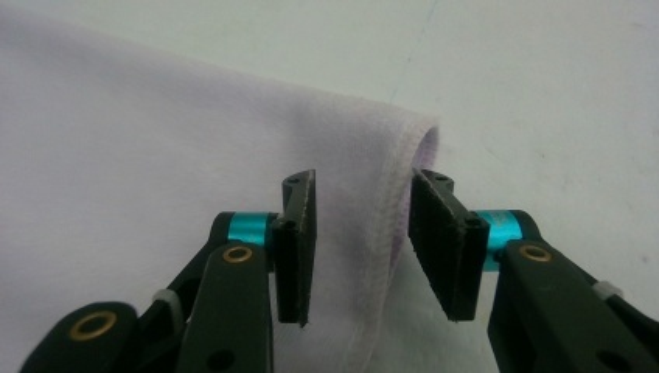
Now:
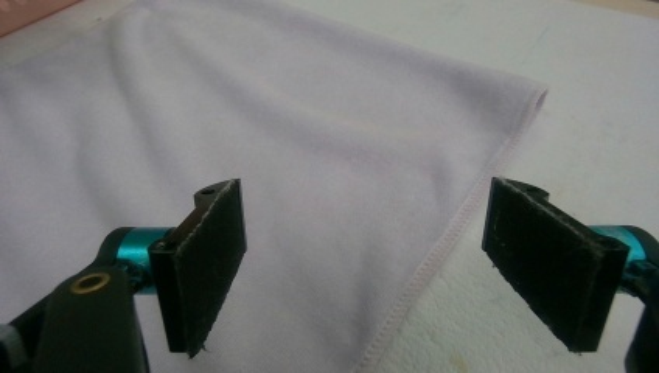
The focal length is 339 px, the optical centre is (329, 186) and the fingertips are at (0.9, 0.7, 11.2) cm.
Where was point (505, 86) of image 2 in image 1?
[380, 110]
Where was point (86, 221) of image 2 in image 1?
out of view
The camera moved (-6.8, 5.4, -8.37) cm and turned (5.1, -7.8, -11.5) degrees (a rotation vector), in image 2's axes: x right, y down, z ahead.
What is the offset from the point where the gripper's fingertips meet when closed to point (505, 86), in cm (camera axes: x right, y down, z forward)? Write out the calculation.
Same point in image 1: (380, 110)
Lens distortion: small
Without the rotation = (380, 110) rotated by (-5.1, 7.8, 11.5) degrees = (439, 156)
Shift in y = 156 - 86 = 70 px
Pixels from centre = 156 - 186 = -30 px
Depth = (focal length * move down - pixels from centre * move ahead) / shift = (339 * 5.4 - (-30) * (-8.37)) / 70 = (1830.6 - 251.1) / 70 = 1579.5 / 70 = 22.6 cm
Right of the camera ~ 11.9 cm
Down from the camera ~ -6.7 cm
From the fingertips = (right, down, depth) - fingertips = (11.9, -6.7, 22.6) - (0.9, 0.7, 11.2) = (11.0, -7.4, 11.4) cm
Between the fingers? no
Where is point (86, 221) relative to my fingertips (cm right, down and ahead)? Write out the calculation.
Same point in image 1: out of view, so can't triangulate
Estimated depth ~ 18.7 cm
Right of the camera = (x - centre x) * depth / focal length = (86 - 329) * 18.7 / 339 = -13.4 cm
Down from the camera = (y - centre y) * depth / focal length = (221 - 186) * 18.7 / 339 = 1.9 cm
From the fingertips = (right, down, depth) - fingertips = (-13.4, 1.9, 18.7) - (0.9, 0.7, 11.2) = (-14.3, 1.2, 7.5) cm
Between the fingers? no
